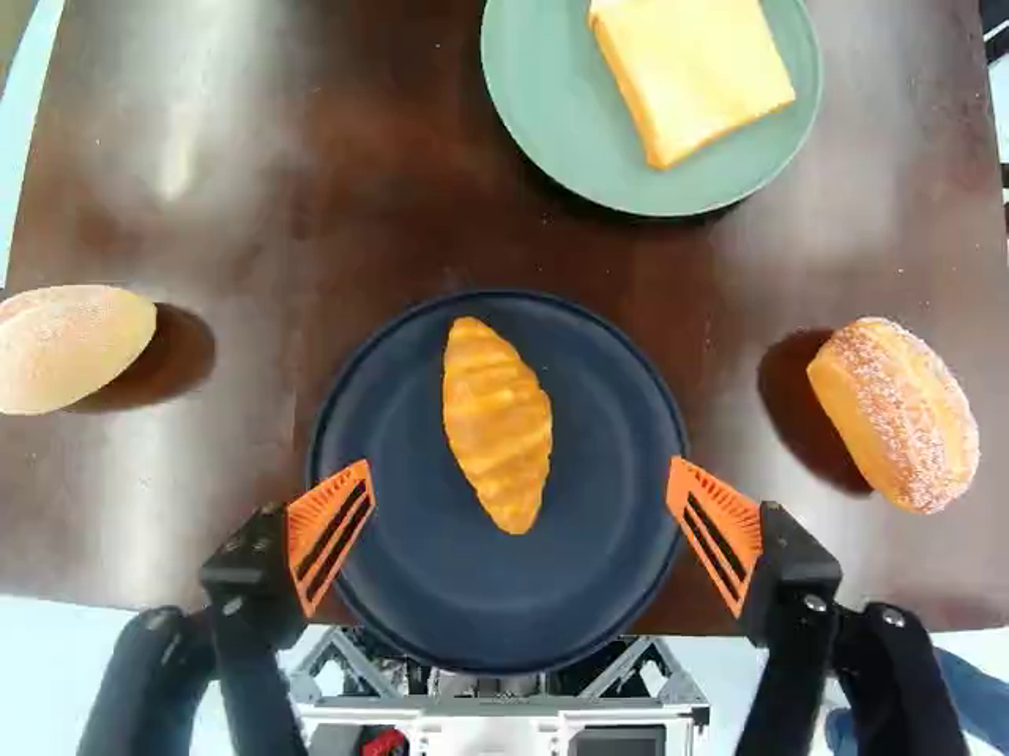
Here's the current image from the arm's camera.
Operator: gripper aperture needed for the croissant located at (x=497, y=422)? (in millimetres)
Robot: The croissant located at (x=497, y=422): about 68 millimetres.
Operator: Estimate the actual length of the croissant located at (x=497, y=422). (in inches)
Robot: Around 5 inches, longest side.
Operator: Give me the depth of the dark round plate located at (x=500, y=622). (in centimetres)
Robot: Close to 26 centimetres.
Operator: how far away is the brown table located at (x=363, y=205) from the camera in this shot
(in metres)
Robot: Its depth is about 0.28 metres.
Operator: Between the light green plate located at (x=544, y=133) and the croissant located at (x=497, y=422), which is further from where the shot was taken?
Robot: The light green plate, by depth.
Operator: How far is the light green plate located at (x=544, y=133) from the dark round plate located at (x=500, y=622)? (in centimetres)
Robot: Somewhere around 35 centimetres.
